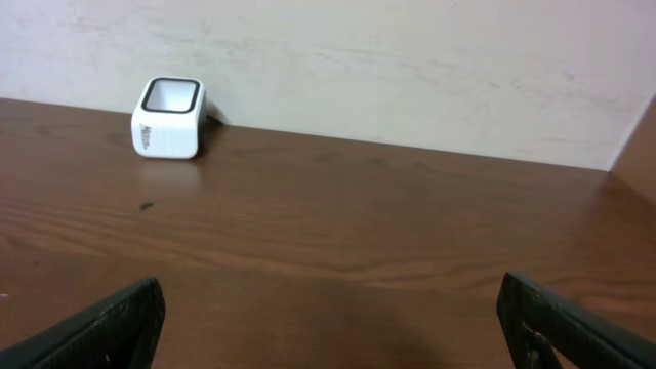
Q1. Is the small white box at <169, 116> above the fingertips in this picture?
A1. Yep.

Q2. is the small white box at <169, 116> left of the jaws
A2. Yep.

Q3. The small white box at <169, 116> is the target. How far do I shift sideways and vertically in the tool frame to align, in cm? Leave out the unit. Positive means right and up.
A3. [-21.7, -3.5]

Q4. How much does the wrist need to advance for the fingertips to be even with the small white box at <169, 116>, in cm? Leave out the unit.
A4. 38.0

